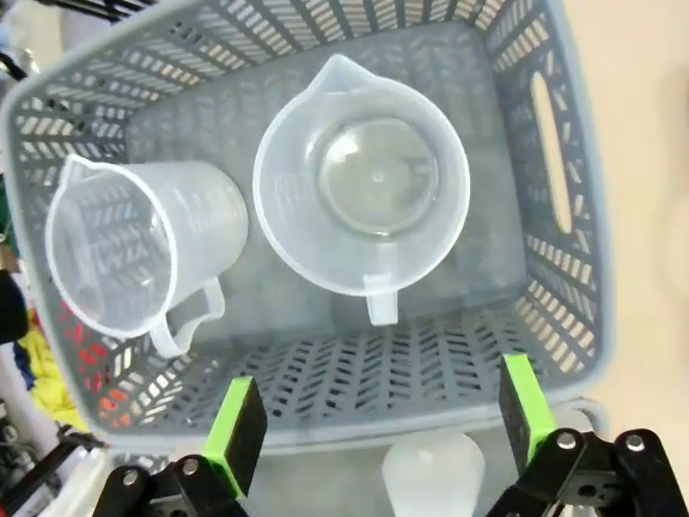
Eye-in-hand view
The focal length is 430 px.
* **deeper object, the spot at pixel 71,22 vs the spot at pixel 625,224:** the spot at pixel 71,22
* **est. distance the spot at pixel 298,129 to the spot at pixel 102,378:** 8.0 inches
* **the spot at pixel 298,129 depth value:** 8.1 inches
